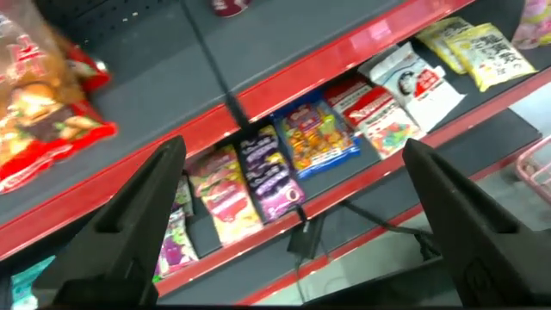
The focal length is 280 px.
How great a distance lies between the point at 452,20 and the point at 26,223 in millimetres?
1070

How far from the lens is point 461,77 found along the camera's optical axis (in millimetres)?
742

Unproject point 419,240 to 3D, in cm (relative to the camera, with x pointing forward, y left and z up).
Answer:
(100.6, -51.0, -28.3)

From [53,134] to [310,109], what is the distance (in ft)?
1.873

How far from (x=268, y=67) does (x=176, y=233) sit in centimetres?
54.4

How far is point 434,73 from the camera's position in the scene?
0.722 m

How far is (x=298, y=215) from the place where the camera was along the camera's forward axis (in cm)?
70.8

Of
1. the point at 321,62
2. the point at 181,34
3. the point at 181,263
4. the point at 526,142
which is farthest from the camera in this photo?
the point at 526,142

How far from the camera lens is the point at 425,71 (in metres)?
0.728

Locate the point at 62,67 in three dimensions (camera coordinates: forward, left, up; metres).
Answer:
(0.382, 0.291, 0.127)

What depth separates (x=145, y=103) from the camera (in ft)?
1.287

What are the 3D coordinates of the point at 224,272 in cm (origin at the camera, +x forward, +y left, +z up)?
(108.0, 19.7, -42.5)

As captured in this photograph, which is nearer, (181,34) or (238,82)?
(238,82)

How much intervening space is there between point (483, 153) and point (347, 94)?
62.7cm

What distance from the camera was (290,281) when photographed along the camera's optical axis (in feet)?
3.422

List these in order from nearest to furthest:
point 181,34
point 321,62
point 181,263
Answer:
point 321,62 → point 181,34 → point 181,263

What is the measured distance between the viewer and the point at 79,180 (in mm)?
358

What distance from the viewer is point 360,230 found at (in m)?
1.025

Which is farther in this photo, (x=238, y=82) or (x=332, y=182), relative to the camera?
(x=332, y=182)

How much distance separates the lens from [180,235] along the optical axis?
72.2cm

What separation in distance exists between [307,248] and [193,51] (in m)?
0.789

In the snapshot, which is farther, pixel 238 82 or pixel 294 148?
pixel 294 148

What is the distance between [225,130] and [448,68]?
2.300ft
